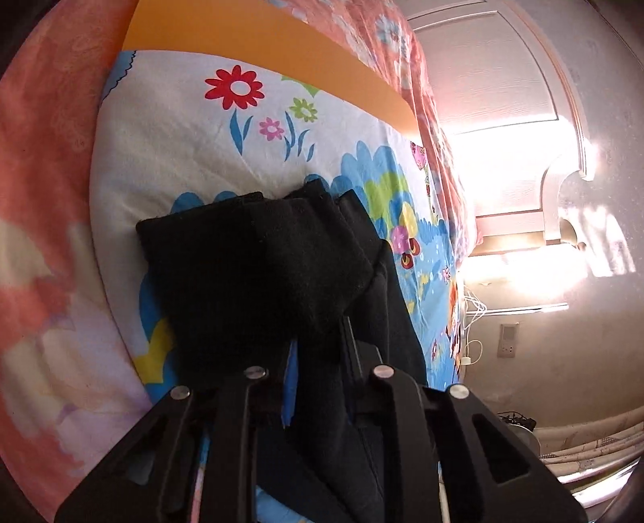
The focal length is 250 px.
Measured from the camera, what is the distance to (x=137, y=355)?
8.5 centimetres

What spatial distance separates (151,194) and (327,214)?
10.4 cm

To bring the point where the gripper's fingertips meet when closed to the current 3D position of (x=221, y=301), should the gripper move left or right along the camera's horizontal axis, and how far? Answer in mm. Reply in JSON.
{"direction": "left", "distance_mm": 47}

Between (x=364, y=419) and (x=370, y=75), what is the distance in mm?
411

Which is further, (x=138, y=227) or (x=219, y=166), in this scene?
(x=219, y=166)

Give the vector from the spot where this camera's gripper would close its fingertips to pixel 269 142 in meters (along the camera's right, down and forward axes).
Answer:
(-0.033, -0.117, 0.016)

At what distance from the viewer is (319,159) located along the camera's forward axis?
18.7cm

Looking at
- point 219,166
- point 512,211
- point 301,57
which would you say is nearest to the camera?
point 219,166

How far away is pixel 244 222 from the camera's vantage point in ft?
0.370

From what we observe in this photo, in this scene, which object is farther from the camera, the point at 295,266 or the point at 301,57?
the point at 301,57

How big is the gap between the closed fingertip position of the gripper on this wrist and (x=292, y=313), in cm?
2.3

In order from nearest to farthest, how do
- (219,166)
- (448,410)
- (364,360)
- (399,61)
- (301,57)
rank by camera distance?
(448,410) < (364,360) < (219,166) < (301,57) < (399,61)

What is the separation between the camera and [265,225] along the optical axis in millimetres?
117

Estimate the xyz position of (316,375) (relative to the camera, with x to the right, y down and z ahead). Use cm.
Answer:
(-0.2, 5.7, 12.1)

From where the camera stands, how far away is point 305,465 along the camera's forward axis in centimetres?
11.8

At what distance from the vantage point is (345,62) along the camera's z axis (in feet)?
0.774

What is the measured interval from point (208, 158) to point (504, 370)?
47.80 inches

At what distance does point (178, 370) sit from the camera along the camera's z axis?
3.90 inches

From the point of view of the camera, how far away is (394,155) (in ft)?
1.011

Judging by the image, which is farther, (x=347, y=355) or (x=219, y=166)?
(x=219, y=166)

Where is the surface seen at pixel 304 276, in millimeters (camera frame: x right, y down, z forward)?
(-8, 5, 124)

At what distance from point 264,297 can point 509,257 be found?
95.0 cm

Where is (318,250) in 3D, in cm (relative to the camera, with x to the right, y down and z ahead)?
(-0.1, -0.9, 14.0)

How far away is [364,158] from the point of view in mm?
245

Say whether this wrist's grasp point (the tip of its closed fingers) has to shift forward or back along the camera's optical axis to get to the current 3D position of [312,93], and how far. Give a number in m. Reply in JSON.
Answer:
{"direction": "forward", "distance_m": 0.045}

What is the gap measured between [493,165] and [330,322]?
2.959 feet

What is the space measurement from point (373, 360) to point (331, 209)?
101mm
